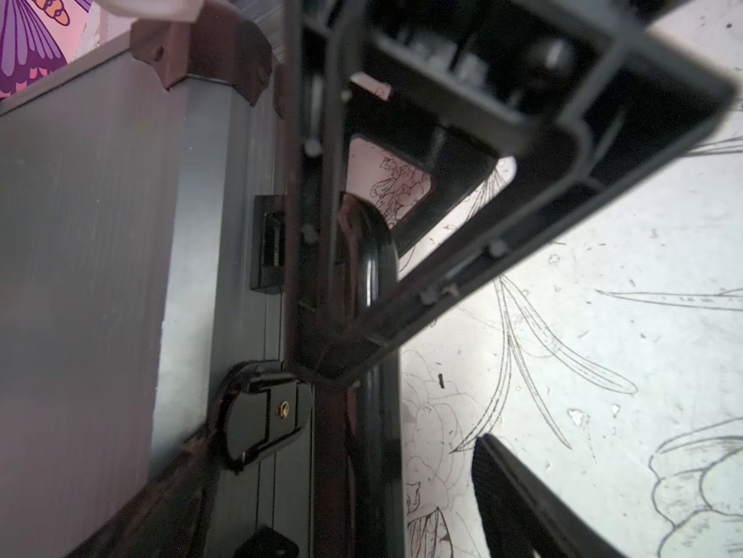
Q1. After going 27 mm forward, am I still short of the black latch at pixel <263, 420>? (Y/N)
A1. N.

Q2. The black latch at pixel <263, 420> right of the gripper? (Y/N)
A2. N.

